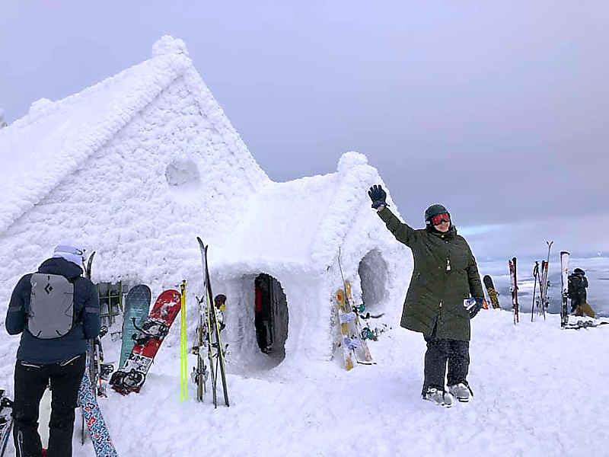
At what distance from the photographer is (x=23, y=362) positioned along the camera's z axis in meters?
3.29

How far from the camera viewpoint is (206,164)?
9.18m

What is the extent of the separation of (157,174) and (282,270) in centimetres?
303

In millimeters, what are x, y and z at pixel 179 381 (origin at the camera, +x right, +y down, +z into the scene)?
(-1660, 2023, 5492)

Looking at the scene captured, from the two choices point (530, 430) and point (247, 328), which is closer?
point (530, 430)

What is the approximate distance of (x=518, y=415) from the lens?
164 inches

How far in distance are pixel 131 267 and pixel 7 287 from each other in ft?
6.11

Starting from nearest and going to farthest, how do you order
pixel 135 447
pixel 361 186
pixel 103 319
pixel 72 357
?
pixel 72 357, pixel 135 447, pixel 103 319, pixel 361 186

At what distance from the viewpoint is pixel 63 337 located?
11.0 feet

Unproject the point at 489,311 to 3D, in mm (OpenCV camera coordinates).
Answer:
(4364, 1971, 9797)

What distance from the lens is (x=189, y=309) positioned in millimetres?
8000

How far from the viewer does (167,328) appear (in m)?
5.75

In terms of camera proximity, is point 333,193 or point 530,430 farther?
point 333,193

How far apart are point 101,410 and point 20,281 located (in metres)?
2.04

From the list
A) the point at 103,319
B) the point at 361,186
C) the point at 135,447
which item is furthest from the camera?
the point at 361,186

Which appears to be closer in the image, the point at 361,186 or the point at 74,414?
the point at 74,414

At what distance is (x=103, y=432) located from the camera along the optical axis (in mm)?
3863

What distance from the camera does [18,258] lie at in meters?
5.66

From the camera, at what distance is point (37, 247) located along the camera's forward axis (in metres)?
5.86

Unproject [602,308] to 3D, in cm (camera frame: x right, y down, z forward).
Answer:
(1255, 335, 1745)

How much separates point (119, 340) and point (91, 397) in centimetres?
318

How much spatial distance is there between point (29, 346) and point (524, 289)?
1111 cm

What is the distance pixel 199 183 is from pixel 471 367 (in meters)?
6.42
